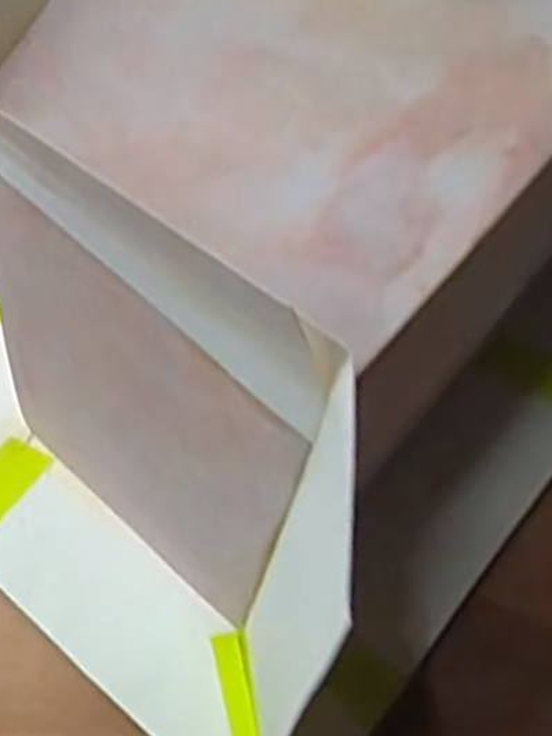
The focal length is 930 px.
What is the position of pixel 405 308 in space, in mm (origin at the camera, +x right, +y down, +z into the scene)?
(23, -10, 181)

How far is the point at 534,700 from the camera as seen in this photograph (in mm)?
284

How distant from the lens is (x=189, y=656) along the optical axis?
268 mm

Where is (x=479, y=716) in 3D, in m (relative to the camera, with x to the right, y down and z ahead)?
(0.058, 0.102, 0.277)

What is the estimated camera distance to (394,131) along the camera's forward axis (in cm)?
20.7

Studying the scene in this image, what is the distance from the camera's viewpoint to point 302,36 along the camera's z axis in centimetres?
22.3

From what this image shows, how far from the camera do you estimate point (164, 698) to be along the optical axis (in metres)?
0.260

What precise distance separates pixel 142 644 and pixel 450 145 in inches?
6.29

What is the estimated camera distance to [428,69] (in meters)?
0.219

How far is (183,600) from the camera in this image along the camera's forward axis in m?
0.276

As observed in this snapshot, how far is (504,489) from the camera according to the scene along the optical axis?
12.20 inches

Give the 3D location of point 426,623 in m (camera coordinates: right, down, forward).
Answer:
(0.043, 0.076, 0.282)

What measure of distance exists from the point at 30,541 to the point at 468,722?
0.139 m

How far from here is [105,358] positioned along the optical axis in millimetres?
220

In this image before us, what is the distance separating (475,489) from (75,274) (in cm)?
15.9
